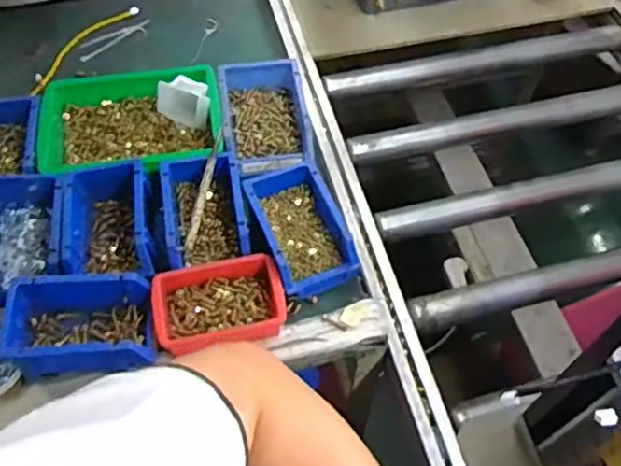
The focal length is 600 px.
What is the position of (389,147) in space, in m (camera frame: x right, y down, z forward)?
(0.130, -0.141, 0.978)

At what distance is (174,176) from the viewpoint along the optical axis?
81.0 centimetres

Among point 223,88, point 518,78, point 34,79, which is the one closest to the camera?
point 223,88

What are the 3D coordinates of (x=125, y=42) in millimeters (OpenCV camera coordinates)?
(-322, -333, 1051)

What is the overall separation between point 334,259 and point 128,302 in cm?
26.1

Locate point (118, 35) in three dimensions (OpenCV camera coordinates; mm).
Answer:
(-337, -345, 1056)

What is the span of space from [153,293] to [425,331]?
35.6 centimetres

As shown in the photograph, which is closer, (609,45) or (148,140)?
(148,140)

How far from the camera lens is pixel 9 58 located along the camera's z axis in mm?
1014

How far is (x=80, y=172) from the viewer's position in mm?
794

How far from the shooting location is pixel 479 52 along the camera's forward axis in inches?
43.42

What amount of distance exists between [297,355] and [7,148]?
514 mm

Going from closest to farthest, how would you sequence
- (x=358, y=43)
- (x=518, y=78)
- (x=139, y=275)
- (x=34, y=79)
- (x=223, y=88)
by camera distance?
(x=139, y=275) < (x=223, y=88) < (x=34, y=79) < (x=358, y=43) < (x=518, y=78)

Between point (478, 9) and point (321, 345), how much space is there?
75.1 cm

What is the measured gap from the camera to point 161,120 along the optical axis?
913 millimetres

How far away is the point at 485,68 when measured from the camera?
1115mm

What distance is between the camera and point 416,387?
0.74 m

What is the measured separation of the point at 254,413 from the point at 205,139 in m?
0.60

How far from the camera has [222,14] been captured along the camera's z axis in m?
1.09

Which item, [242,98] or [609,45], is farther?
[609,45]

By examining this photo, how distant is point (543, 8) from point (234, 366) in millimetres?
1036

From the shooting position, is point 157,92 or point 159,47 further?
point 159,47

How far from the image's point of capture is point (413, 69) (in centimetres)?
107.1
